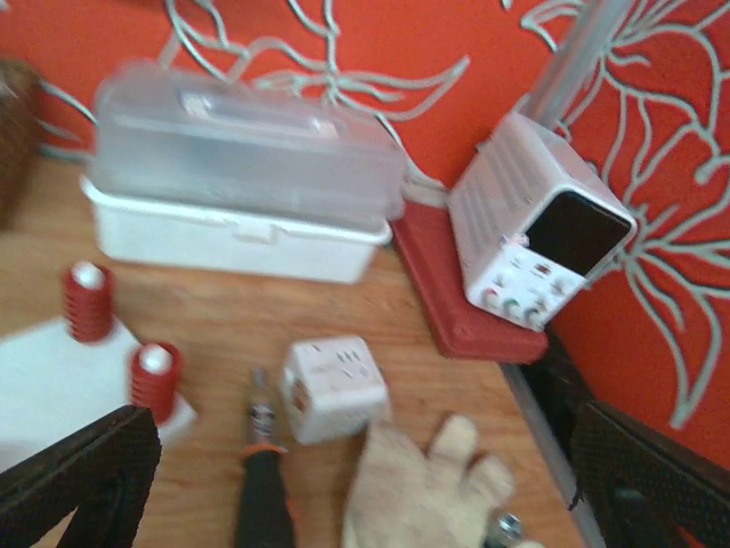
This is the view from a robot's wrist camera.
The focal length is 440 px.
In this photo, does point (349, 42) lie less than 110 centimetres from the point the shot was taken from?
yes

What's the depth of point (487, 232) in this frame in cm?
roughly 44.2 centimetres

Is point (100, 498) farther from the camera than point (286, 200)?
no

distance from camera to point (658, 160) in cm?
roughly 42.1 centimetres

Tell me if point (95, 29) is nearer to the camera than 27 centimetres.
no

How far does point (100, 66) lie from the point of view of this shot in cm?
roughly 45.4 centimetres

